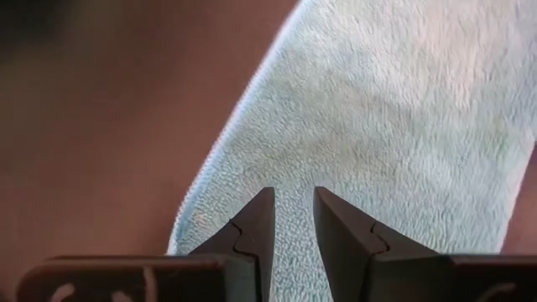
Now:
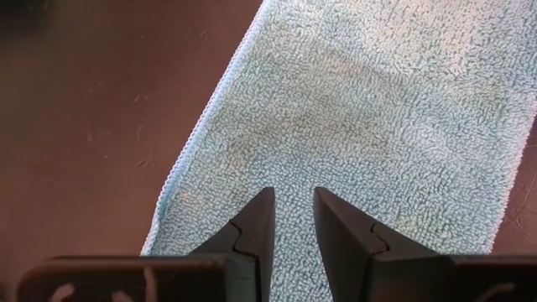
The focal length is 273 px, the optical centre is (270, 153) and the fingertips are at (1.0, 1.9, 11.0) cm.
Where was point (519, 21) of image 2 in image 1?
[518, 60]
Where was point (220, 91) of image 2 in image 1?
[237, 115]
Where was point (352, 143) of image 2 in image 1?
[362, 170]
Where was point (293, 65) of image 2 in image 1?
[309, 93]
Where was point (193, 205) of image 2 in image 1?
[209, 226]
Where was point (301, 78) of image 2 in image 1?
[316, 106]
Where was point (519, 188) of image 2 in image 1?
[517, 221]
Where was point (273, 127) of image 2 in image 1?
[289, 152]
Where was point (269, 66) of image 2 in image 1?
[286, 93]
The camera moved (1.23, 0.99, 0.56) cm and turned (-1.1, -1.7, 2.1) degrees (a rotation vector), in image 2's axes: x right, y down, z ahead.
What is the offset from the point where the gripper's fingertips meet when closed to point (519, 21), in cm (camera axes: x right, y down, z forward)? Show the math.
In image 1: (518, 60)
Lens distortion: small
Corrected for the turn = (518, 60) rotated by (1.1, 1.7, -2.1) degrees = (531, 42)
Disparity in y = 42 - 21 = 21 px
Pixels from centre = 42 - 153 = -111 px
Depth = (focal length * move down - pixels from centre * move ahead) / disparity = (273 * 0.99 - (-111) * 0.56) / 21 = (270.27 - (-62.16)) / 21 = 332.43 / 21 = 15.8 cm
Right of the camera ≈ 14.6 cm
Down from the camera ≈ -7.7 cm
Offset = (right, down, depth) - fingertips = (14.6, -7.7, 15.8) - (1.0, 1.9, 11.0) = (13.6, -9.6, 4.8) cm
Between the fingers? no
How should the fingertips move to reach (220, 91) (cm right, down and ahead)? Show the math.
In image 1: (237, 115)
Lens distortion: small
Corrected for the turn = (237, 115) rotated by (1.1, 1.7, -2.1) degrees = (244, 111)
Disparity in x = 244 - 220 = 24 px
Pixels from centre = 244 - 270 = -26 px
Depth = (focal length * move right - pixels from centre * move ahead) / disparity = (273 * 1.23 - (-26) * 0.56) / 24 = (335.79 - (-14.56)) / 24 = 350.35 / 24 = 14.6 cm
Right of the camera = (x - centre x) * depth / focal length = (220 - 270) * 14.6 / 273 = -2.7 cm
Down from the camera = (y - centre y) * depth / focal length = (91 - 153) * 14.6 / 273 = -3.3 cm
Offset = (right, down, depth) - fingertips = (-2.7, -3.3, 14.6) - (1.0, 1.9, 11.0) = (-3.7, -5.2, 3.6) cm
Between the fingers? no
